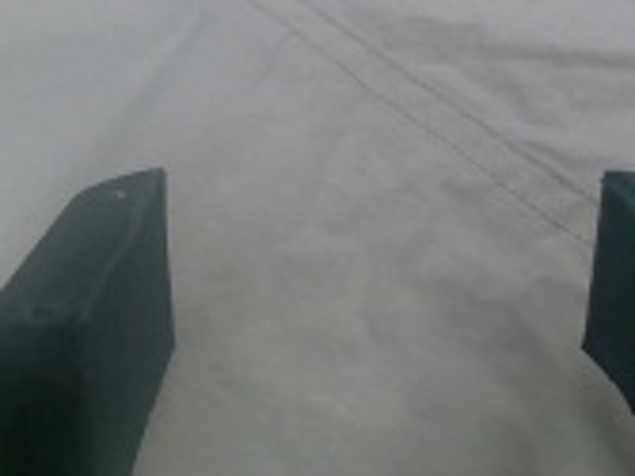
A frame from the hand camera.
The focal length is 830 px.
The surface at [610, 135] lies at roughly 5.4 inches from the camera.
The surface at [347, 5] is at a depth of 6.0 inches.
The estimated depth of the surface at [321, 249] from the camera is 5.0 inches.
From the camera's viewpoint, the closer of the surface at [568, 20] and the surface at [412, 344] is the surface at [412, 344].
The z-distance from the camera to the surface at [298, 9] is 6.0 inches.
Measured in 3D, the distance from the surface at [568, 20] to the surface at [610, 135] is 1.0 inches.
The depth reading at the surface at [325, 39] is 5.8 inches.
